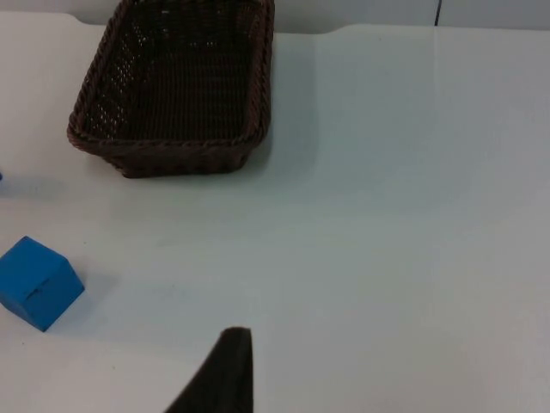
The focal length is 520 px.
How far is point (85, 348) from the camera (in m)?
0.434
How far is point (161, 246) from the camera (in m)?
0.498
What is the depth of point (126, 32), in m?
0.640
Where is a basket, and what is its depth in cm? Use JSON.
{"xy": [174, 99], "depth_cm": 64.2}
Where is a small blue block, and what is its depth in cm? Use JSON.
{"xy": [40, 284], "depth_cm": 42.0}
